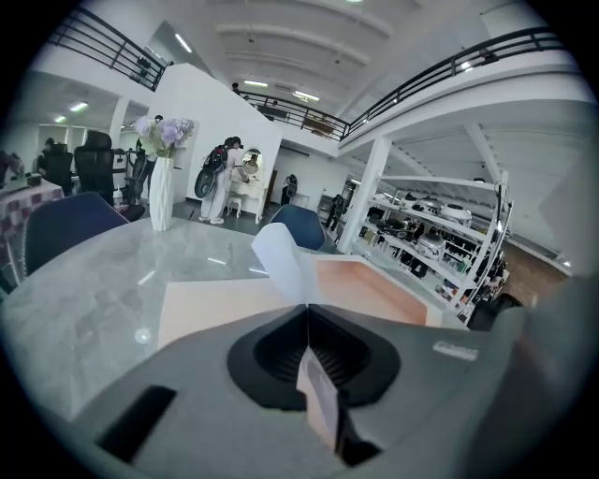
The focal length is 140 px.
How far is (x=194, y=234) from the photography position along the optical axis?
38.4 centimetres

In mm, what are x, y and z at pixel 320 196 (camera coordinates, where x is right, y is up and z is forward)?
(677, 1587, 5444)

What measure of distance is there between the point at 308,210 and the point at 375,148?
2.228 meters

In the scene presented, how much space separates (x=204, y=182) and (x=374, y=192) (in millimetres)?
2944

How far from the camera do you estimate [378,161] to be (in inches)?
87.24

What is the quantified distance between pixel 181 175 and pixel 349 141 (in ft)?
14.540

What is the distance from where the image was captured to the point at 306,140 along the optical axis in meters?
4.005

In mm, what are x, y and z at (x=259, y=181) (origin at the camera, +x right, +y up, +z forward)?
(-966, 1220, 2937)

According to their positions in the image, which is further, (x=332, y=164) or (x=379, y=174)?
(x=332, y=164)

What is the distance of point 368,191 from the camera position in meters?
2.366

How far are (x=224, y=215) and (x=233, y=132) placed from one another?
6.197 ft

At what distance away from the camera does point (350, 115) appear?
17.014ft

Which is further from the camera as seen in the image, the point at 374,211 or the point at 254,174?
the point at 374,211

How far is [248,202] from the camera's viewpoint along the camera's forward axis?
9.656 ft

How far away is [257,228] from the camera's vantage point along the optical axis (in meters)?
2.671

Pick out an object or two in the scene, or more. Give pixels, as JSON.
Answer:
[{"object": "sheet", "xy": [280, 262]}]

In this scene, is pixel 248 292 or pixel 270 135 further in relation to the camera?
pixel 270 135

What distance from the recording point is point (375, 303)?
0.308 m
